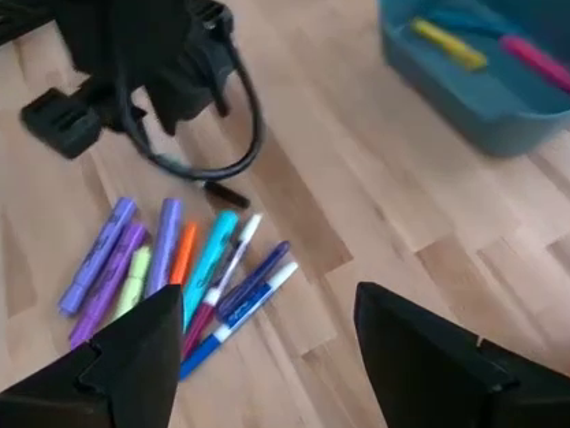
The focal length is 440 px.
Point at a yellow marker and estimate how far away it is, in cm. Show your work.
Pixel: (462, 52)
Endpoints: (412, 21), (483, 67)
Size in pixels = √((483 - 412)² + (67 - 21)²) = 85 px
True size ≈ 8.7 cm
Depth = focal length × true size / size in pixels = 440 × 8.7 / 85 = 45.0 cm
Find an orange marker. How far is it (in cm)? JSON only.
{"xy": [186, 245], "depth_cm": 39.7}
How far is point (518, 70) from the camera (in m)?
0.419
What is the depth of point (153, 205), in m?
0.431
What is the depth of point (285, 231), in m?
0.397
